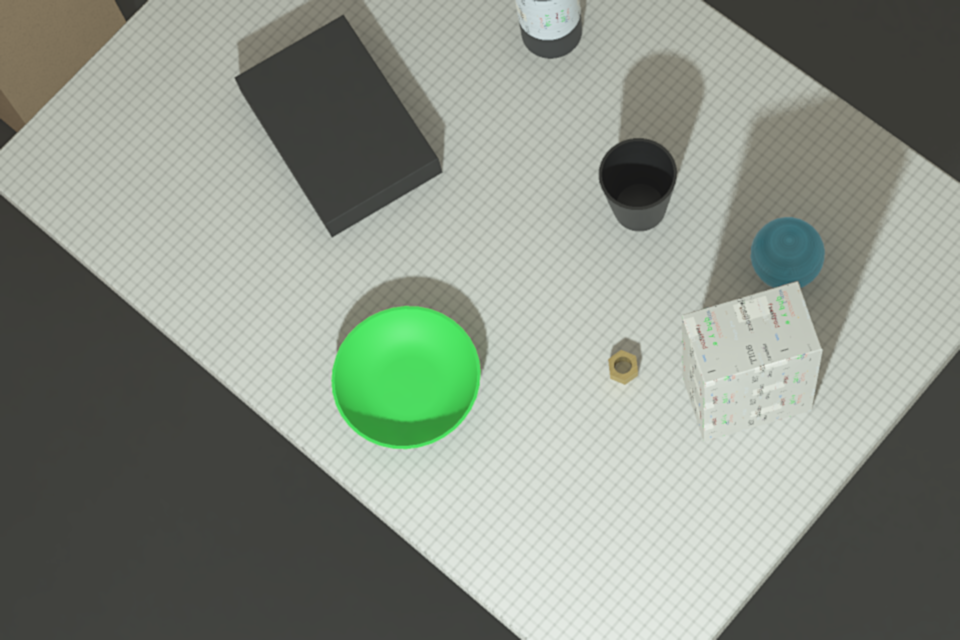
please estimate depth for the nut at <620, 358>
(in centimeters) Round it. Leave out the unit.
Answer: 186
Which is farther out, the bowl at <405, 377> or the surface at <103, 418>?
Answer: surface at <103, 418>
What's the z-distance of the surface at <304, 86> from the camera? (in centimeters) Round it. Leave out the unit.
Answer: 195
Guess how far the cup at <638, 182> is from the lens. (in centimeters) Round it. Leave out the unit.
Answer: 192
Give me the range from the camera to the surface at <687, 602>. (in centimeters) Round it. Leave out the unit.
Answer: 179
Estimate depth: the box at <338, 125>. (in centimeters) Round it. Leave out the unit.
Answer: 194
